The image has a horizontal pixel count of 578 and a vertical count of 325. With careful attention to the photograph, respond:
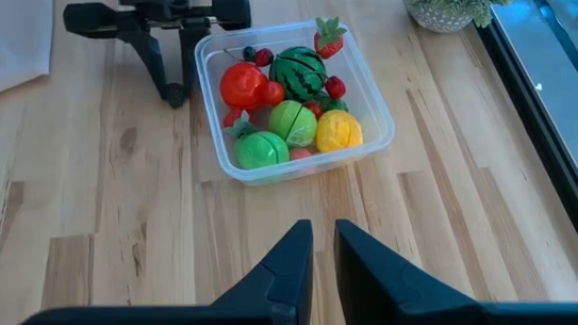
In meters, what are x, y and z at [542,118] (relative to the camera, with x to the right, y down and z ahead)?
(0.328, -0.056, 0.442)

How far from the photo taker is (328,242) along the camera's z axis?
0.36m

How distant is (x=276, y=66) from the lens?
0.39 metres

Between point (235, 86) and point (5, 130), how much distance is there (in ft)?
0.88

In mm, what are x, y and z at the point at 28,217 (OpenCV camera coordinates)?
(-266, 56, 346)

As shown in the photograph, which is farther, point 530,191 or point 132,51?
point 132,51

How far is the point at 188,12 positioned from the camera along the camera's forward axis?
1.230ft

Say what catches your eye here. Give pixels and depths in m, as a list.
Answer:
- striped dark green melon [297,69]: 0.381 m

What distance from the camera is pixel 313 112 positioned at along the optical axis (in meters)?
0.39

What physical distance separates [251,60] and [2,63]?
0.999 feet

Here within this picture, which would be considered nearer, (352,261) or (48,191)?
(352,261)

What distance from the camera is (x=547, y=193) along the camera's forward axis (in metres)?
0.41

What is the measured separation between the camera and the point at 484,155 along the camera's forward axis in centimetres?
42.9

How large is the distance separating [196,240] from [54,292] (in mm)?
136

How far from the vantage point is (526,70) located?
0.48 meters

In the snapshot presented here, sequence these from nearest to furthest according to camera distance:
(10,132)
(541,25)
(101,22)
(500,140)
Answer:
(101,22)
(10,132)
(500,140)
(541,25)

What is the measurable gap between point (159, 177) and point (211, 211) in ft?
0.23

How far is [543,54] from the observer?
202.3 centimetres
